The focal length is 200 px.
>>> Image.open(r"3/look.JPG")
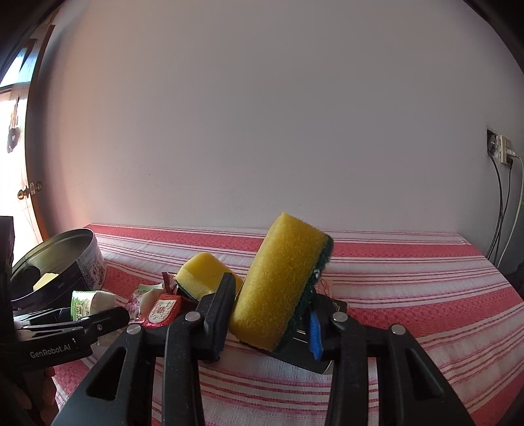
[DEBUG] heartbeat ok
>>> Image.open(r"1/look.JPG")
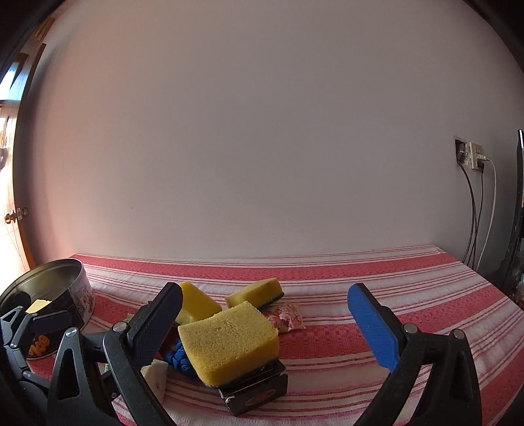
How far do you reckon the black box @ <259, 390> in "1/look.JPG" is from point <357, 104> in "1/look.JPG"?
about 46.4cm
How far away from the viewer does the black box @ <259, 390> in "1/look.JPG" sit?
about 11.4cm
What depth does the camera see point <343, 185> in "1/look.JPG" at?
about 37.4cm
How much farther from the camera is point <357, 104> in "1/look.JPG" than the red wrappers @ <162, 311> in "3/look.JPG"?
15.5cm
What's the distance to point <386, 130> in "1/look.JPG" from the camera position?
about 33.5cm
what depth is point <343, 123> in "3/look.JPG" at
about 30.3cm
